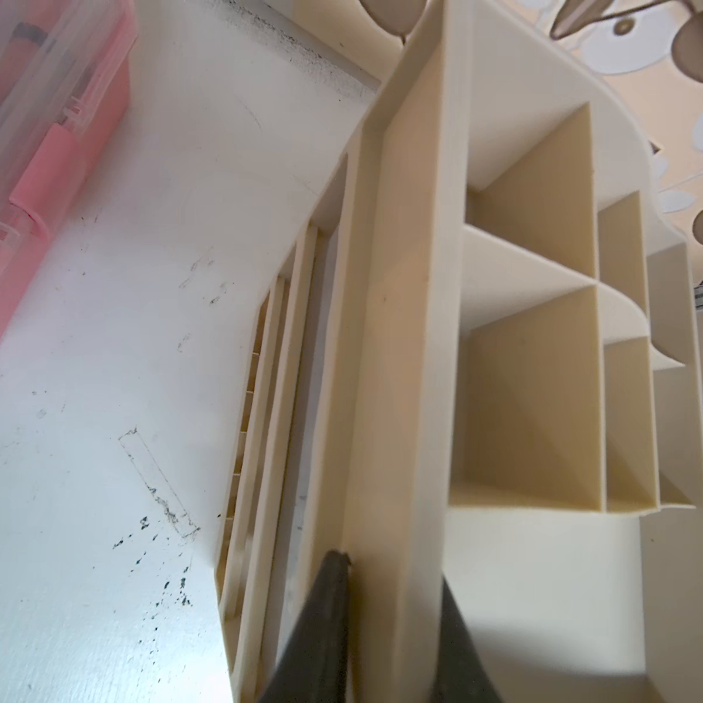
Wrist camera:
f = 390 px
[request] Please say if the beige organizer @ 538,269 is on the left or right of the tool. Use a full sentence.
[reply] In this image, the beige organizer @ 538,269 sits on the gripper's right.
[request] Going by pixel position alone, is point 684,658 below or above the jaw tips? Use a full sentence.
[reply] In the picture, point 684,658 is below the jaw tips.
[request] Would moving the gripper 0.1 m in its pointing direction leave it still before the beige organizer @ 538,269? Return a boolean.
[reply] false
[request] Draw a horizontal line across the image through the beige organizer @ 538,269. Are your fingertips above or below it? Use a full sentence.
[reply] The fingertips appear below the beige organizer @ 538,269 in the image.
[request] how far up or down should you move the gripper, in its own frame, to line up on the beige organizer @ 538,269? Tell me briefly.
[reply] Shift 0.055 m up.
